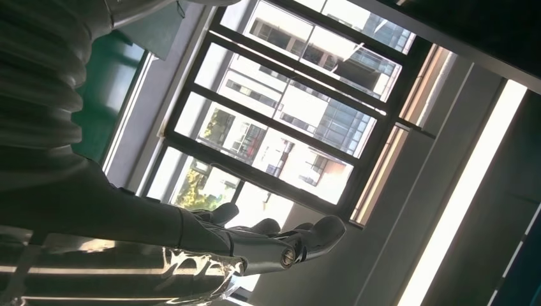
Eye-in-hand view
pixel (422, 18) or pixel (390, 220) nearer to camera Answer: pixel (422, 18)
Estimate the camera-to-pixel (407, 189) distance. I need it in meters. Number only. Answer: 2.47
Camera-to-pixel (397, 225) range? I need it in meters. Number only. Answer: 2.46
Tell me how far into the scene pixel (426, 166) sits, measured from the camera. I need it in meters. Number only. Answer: 2.46
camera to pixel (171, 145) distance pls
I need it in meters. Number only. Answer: 2.72
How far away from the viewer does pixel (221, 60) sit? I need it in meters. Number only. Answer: 2.77
